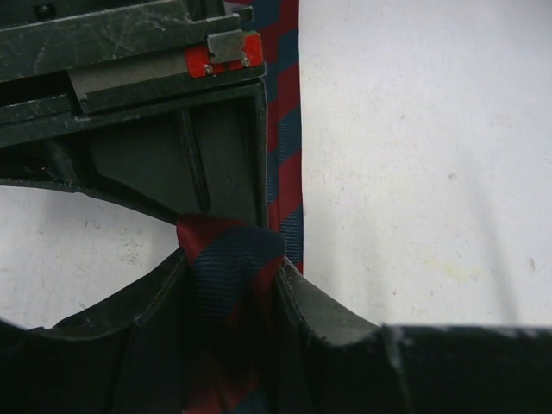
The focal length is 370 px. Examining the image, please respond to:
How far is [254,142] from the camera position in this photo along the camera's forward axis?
124mm

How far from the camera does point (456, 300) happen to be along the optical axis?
18.2 cm

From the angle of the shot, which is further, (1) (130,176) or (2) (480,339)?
(1) (130,176)

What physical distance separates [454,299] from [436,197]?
52 mm

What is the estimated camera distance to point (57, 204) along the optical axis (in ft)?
0.545

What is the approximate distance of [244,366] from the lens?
0.127 meters

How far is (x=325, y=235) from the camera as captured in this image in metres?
0.183

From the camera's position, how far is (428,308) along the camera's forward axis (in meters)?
0.178

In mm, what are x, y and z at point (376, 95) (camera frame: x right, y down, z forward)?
(57, -64, 220)

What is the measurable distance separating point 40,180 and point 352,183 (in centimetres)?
14.2

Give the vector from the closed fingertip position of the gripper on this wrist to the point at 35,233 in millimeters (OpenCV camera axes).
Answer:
(-91, -7, 11)

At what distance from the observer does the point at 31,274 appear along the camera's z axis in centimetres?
15.3

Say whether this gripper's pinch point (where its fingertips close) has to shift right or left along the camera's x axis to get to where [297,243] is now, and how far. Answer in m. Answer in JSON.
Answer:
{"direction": "right", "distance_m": 0.028}

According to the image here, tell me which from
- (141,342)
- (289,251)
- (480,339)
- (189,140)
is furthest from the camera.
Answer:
(289,251)

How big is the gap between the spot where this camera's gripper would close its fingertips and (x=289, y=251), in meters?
0.036

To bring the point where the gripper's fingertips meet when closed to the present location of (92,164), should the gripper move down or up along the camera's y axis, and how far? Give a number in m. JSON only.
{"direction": "up", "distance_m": 0.032}

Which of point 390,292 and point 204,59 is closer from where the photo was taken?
point 204,59

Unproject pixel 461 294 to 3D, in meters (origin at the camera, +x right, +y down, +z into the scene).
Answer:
(0.087, 0.042, 0.183)

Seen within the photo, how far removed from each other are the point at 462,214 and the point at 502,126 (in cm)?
6.7

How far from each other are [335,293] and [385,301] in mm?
24

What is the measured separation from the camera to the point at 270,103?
204 millimetres

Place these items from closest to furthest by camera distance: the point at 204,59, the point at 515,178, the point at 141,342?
the point at 141,342 < the point at 204,59 < the point at 515,178

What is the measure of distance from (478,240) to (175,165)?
157 millimetres

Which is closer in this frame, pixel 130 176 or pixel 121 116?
pixel 121 116

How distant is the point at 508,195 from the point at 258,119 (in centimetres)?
16.1

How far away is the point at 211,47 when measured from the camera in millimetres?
93

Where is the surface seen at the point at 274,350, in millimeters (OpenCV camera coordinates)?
(-1, 48, 125)
